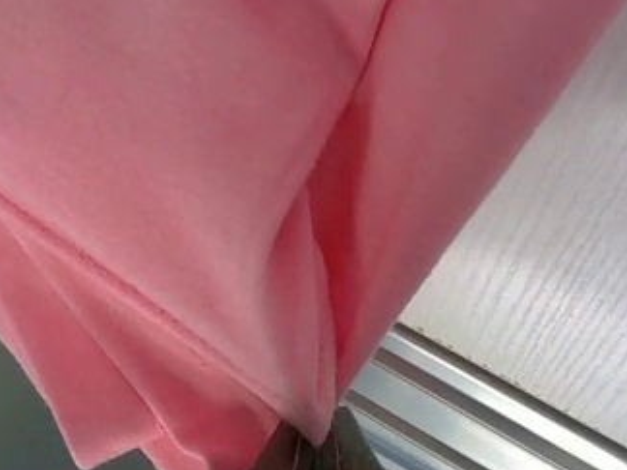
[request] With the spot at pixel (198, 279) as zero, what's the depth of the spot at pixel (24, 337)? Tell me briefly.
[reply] 2.3 cm behind.
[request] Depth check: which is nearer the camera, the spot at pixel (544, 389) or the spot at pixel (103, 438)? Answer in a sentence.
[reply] It looks like the spot at pixel (103, 438) is nearer.
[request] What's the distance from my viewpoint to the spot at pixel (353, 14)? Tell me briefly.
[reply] About 13.4 cm.
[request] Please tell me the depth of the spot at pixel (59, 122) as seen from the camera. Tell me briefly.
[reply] Around 12.7 cm.
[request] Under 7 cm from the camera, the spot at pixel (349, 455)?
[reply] no
